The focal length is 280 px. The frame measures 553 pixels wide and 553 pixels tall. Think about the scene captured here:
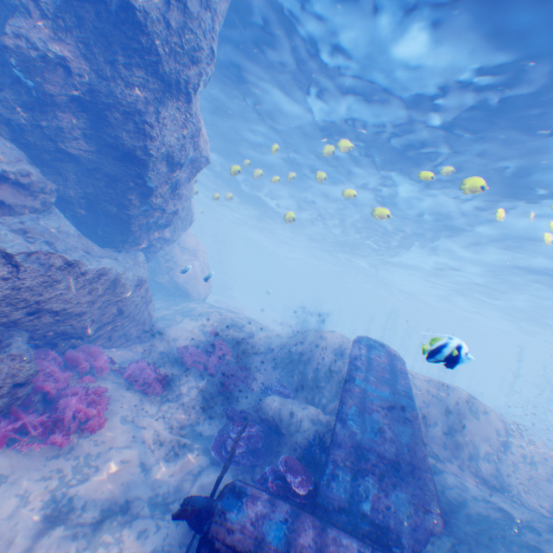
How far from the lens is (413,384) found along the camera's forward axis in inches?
414

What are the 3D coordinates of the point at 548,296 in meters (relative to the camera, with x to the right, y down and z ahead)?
(25.00, 1.87, 25.44)

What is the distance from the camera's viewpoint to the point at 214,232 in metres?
48.8

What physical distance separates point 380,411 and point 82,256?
9386 millimetres

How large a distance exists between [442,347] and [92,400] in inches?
324

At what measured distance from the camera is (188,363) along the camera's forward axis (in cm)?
1098

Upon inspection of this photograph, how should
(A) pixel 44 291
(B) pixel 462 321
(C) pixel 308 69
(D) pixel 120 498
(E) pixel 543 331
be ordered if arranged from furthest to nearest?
1. (B) pixel 462 321
2. (E) pixel 543 331
3. (C) pixel 308 69
4. (A) pixel 44 291
5. (D) pixel 120 498

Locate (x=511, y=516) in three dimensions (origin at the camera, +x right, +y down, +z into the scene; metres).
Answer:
(4.91, 5.01, 5.78)

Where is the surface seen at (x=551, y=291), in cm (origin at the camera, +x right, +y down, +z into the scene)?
(2375, 130, 2386)

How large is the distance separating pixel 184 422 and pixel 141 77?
405 inches

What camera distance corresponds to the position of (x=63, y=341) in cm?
802

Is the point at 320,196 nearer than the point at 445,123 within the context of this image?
No

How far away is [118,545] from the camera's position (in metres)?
4.71

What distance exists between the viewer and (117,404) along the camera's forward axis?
787cm

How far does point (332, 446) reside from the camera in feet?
22.1

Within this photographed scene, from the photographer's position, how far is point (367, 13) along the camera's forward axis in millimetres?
7988

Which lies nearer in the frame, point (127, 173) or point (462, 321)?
point (127, 173)

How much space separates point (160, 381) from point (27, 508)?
475 centimetres

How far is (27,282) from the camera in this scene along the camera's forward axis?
6.17 meters

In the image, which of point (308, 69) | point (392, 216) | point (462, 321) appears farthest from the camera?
point (462, 321)

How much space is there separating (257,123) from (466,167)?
35.7 ft

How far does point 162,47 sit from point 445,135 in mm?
10742

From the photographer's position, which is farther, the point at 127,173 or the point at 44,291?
the point at 127,173
